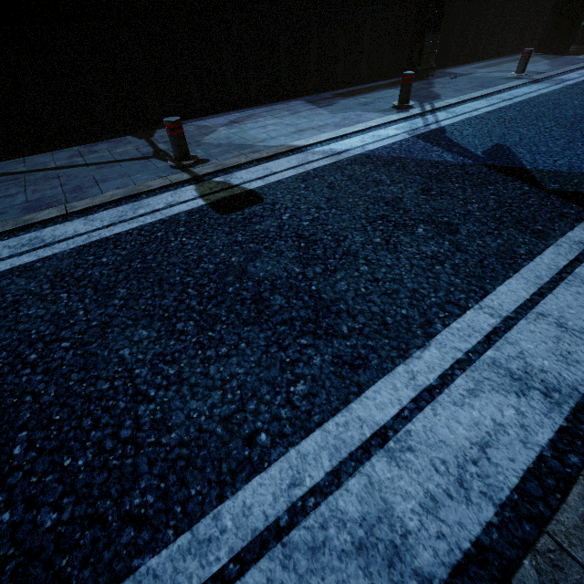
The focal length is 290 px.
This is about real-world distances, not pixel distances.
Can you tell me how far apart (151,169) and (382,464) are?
15.4 ft

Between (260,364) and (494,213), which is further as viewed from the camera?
(494,213)

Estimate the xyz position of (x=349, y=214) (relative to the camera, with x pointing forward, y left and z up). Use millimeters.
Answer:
(3064, -608, 809)

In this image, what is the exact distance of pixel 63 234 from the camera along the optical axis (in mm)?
3053

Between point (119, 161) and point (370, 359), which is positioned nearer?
point (370, 359)

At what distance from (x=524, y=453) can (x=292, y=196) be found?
3.01 m

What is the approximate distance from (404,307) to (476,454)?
962mm

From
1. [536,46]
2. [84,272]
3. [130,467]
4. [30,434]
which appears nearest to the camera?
[130,467]

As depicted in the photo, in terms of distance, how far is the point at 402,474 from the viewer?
1.32m

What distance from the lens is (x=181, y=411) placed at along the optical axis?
159cm

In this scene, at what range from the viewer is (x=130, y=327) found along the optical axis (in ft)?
6.77

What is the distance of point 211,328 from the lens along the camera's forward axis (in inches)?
79.5

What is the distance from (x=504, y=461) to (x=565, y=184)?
139 inches

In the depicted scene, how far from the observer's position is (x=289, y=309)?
6.92 ft

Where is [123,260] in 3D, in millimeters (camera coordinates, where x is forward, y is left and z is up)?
(2660, 1534, 287)

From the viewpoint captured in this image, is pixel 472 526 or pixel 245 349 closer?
pixel 472 526

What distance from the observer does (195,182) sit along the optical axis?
3.97 metres

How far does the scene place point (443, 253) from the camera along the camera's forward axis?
98.7 inches

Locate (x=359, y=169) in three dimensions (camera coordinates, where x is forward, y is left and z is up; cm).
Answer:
(395, -92, 166)

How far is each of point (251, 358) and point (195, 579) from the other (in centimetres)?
99

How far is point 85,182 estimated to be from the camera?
4.10m

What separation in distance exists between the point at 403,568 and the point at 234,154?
4966 millimetres

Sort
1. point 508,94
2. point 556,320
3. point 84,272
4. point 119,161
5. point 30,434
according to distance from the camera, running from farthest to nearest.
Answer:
point 508,94
point 119,161
point 84,272
point 556,320
point 30,434
